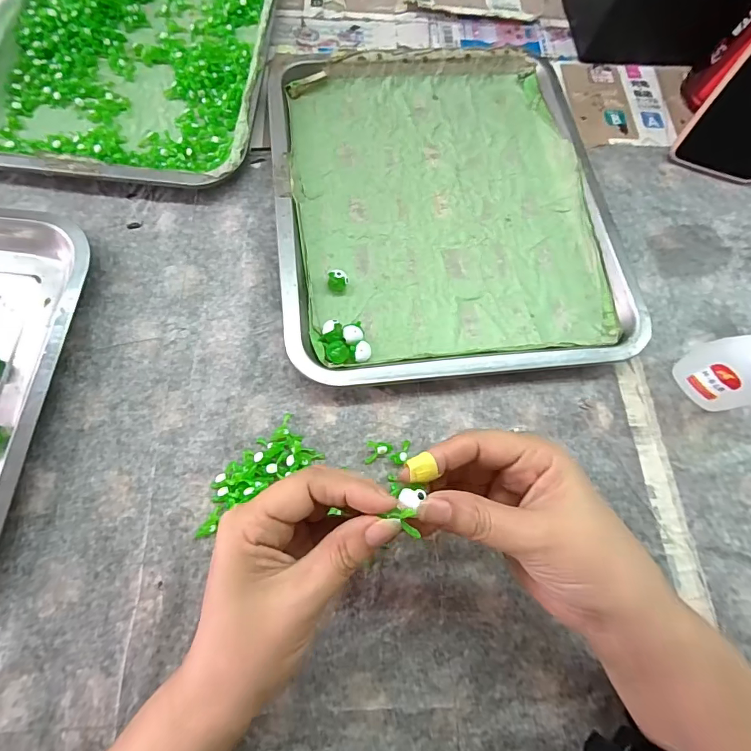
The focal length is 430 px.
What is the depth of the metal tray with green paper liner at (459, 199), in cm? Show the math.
Endpoints: (281, 317), (651, 317)
True span ≈ 30.2 cm
Span in the image = 651 - 281 = 370 px
Depth = focal length · true span / span in the image = 430 · 30.2 / 370 = 35.1 cm
